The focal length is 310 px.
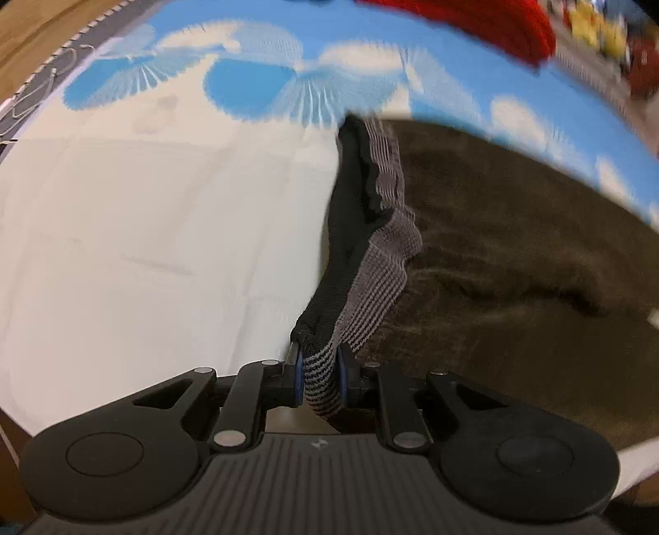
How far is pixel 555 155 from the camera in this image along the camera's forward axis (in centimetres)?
41.3

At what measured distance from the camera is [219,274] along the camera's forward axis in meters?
0.25

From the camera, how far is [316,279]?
261 millimetres

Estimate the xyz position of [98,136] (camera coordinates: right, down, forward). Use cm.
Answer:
(-29.2, -18.2, 29.0)

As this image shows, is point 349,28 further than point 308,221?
Yes

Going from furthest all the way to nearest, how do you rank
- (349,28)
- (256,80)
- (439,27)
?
(439,27) → (349,28) → (256,80)

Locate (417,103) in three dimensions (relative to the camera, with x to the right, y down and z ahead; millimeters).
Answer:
(142, -253, 384)

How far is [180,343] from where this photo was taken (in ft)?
0.73

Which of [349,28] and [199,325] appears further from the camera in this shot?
[349,28]

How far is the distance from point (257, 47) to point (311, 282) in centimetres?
42.7

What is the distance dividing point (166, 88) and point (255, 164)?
0.22m

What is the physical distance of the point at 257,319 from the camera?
0.24 meters

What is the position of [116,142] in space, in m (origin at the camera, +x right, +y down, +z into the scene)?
(-0.253, -0.164, 0.289)

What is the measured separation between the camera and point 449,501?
40 mm

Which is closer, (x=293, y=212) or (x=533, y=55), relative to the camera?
(x=293, y=212)

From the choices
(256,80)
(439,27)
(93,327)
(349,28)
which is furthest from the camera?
(439,27)

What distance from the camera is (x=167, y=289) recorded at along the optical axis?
0.778 feet

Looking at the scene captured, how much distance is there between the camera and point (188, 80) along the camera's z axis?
0.35 metres

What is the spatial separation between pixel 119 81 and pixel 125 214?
294 millimetres

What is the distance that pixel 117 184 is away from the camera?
26.7 centimetres

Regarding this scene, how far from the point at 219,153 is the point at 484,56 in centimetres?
70.3

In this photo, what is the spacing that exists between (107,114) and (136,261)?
260 millimetres

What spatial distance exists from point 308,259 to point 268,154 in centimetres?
13.0
